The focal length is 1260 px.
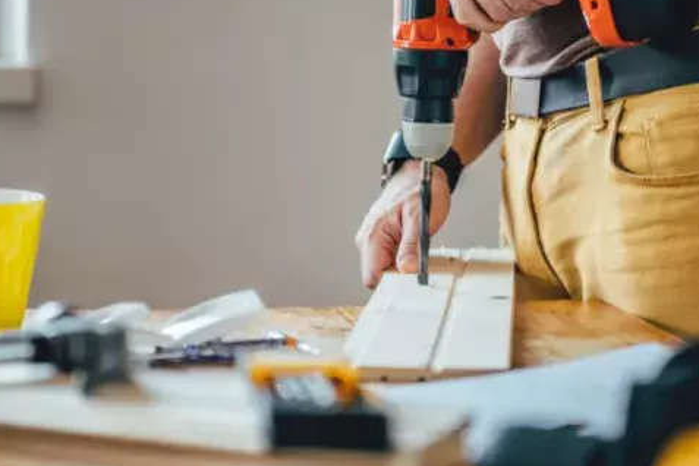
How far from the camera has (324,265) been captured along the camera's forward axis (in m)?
2.01

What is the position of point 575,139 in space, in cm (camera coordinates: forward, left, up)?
(117, -21, 9)

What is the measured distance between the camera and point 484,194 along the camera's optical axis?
204cm

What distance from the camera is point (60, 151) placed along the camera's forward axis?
194 centimetres

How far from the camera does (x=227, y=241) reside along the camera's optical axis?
6.52ft

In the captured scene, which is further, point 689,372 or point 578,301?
point 578,301

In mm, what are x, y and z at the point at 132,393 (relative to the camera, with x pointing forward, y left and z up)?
(566, 97, -72)

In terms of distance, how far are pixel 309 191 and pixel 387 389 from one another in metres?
1.28

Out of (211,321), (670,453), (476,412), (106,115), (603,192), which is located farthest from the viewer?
(106,115)

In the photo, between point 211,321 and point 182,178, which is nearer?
point 211,321

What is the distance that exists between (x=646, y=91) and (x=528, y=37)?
17 cm

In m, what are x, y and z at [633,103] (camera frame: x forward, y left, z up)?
(1.09, -0.25, 0.11)

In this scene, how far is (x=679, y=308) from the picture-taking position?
41.6 inches

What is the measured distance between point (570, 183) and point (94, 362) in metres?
0.69

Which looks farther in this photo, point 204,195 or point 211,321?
point 204,195

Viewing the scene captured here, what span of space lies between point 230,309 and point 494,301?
221mm

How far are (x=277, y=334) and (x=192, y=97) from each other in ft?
3.59

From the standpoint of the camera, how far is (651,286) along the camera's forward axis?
3.52ft

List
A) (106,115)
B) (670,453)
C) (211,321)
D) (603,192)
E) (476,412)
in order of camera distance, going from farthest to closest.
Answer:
(106,115), (603,192), (211,321), (476,412), (670,453)

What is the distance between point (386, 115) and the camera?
1993 mm

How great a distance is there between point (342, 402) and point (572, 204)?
74cm

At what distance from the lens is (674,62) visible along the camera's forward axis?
1.06 metres

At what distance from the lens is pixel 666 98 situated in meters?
1.07
